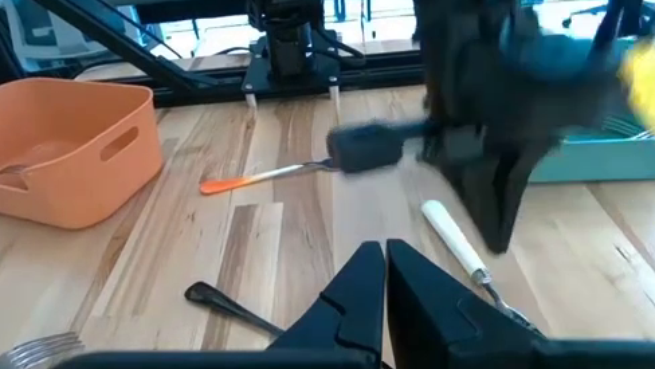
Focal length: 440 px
Camera-to-point at (550, 303) range in centimetres? A rough figure will do. Use a full sentence.

From the viewpoint of this photo, the point at (550, 303) is 28 cm away.

Figure out whether the point at (446, 97) or the point at (51, 193) is nearer the camera. Use a full sentence.

Depth-wise, of the point at (51, 193) and the point at (446, 97), the nearer is the point at (446, 97).

Given the point at (269, 118) and the point at (148, 294), return the one closer to the camera. Use a full sentence.

Comparing the point at (269, 118) with the point at (148, 294), the nearer to the camera is the point at (148, 294).

